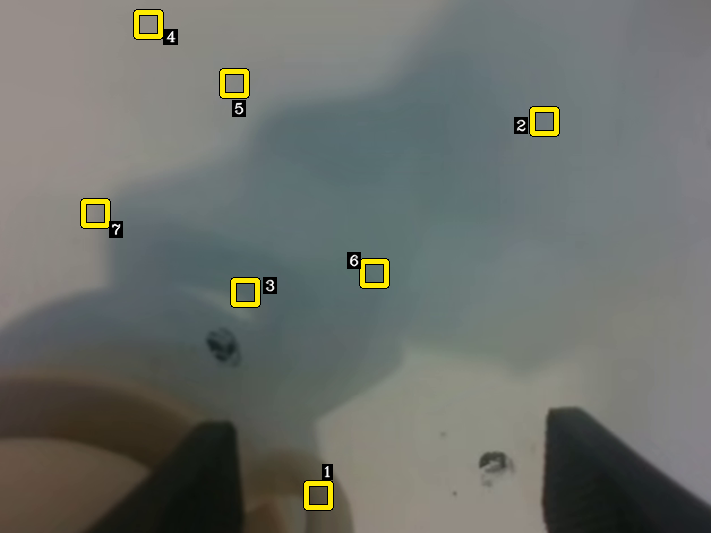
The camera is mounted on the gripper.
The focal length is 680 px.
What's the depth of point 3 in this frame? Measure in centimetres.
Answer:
Approximately 15.2 centimetres
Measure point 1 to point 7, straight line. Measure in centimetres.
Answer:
Approximately 8.1 centimetres
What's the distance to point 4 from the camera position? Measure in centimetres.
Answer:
Approximately 14.1 centimetres
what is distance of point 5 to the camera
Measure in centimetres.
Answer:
Approximately 14.4 centimetres
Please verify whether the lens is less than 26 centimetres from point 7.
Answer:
Yes
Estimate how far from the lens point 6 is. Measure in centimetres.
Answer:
Approximately 15.4 centimetres
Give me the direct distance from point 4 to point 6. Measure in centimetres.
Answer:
Approximately 7.0 centimetres
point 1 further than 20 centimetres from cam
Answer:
No
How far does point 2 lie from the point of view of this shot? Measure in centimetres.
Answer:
Approximately 15.2 centimetres
